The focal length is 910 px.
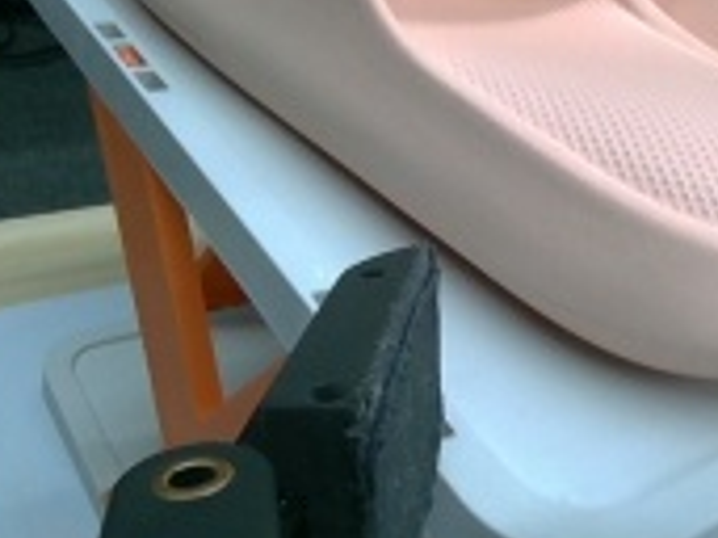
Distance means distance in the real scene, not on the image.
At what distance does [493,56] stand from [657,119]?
0.038 meters

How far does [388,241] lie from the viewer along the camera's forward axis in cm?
17.1

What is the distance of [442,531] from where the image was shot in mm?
125

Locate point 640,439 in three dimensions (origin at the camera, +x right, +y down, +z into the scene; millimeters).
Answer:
(43, 26, 136)

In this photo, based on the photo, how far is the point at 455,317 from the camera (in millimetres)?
156

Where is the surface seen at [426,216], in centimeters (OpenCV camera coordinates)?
(1.3, -0.9, 16.5)

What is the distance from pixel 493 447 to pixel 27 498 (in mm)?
242

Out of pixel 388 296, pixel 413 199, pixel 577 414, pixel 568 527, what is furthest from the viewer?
pixel 413 199

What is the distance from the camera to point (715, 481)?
0.127 m

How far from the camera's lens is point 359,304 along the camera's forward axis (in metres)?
0.079

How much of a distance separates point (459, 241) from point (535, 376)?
2.9cm

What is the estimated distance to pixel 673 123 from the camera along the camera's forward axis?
0.484 ft

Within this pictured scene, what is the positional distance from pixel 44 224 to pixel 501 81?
0.375 m

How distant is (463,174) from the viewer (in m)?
0.155

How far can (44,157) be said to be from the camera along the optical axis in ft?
5.740

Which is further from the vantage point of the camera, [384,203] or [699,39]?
[699,39]

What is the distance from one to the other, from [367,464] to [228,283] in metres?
0.330

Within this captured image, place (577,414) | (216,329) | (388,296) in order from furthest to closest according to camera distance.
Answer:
(216,329), (577,414), (388,296)

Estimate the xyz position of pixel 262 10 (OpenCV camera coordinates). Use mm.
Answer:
(-18, -52, 192)

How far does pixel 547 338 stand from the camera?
0.505ft

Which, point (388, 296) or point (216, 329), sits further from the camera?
point (216, 329)

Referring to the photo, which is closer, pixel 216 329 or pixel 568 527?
pixel 568 527

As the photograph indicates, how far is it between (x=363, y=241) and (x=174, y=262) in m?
0.057
